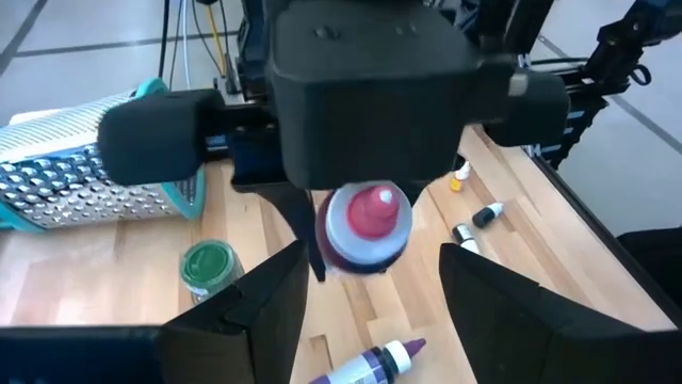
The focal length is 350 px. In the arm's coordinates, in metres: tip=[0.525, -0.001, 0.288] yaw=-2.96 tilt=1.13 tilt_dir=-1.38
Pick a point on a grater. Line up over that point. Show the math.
Grater: at (60, 192)
Spot straight below the gripper: (375, 255)
Offset right in the picture ≈ -0.311 m
Offset up in the picture ≈ 0.191 m
Picture right, in the arm's axes = (cos(yaw), sin(yaw)) = (cos(-2.96), sin(-2.96)) = (-0.984, -0.181)
Picture up, in the arm's axes = (-sin(yaw), cos(yaw)) = (0.181, -0.984)
Move = offset right × picture right + offset up × picture up = -0.311 × (-0.984, -0.181) + 0.191 × (0.181, -0.984) = (0.341, -0.132) m
New position = tip + move = (0.525, -0.001) + (0.341, -0.132) = (0.866, -0.133) m
Distance to move = √(0.341² + (-0.132)²) = 0.366 m
Already lined up (within 0.02 m)? 0.366 ≥ 0.02, so no
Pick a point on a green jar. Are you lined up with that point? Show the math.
Green jar: at (211, 270)
Spot straight below the gripper: (375, 255)
Offset right in the picture ≈ -0.119 m
Offset up in the picture ≈ 0.089 m (measured parallel to the ground, though from here the point appears below the landing spot)
Picture right, in the arm's axes = (cos(yaw), sin(yaw)) = (cos(-2.96), sin(-2.96)) = (-0.984, -0.181)
Picture up, in the arm's axes = (-sin(yaw), cos(yaw)) = (0.181, -0.984)
Move = offset right × picture right + offset up × picture up = -0.119 × (-0.984, -0.181) + 0.089 × (0.181, -0.984) = (0.133, -0.066) m
New position = tip + move = (0.525, -0.001) + (0.133, -0.066) = (0.658, -0.067) m
Distance to move = √(0.133² + (-0.066)²) = 0.148 m
Lined up (within 0.02 m)? 0.148 ≥ 0.02, so no
